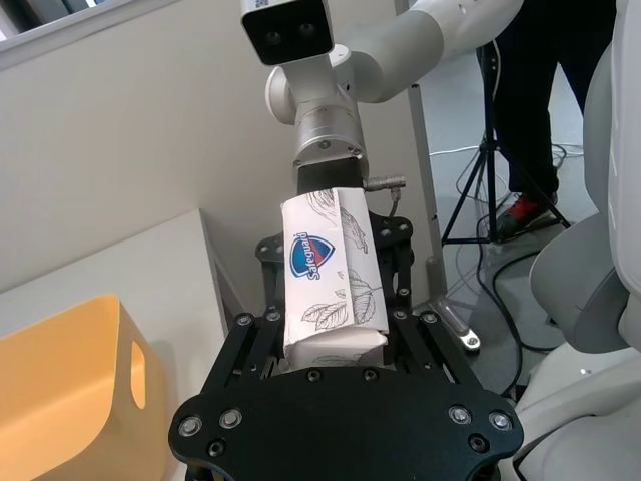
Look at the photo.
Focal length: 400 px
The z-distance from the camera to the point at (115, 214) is 831 millimetres.
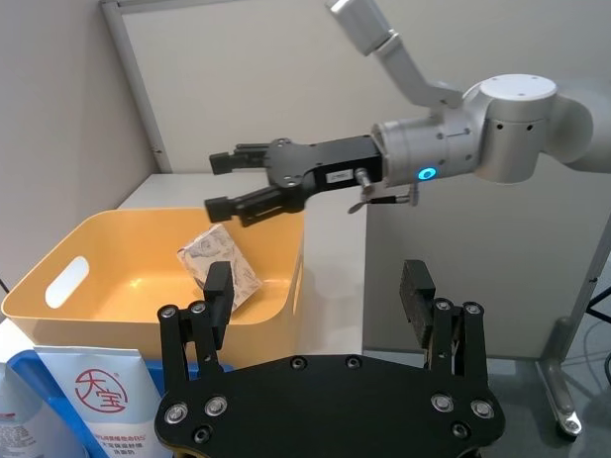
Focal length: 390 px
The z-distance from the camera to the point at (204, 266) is 454 millimetres.
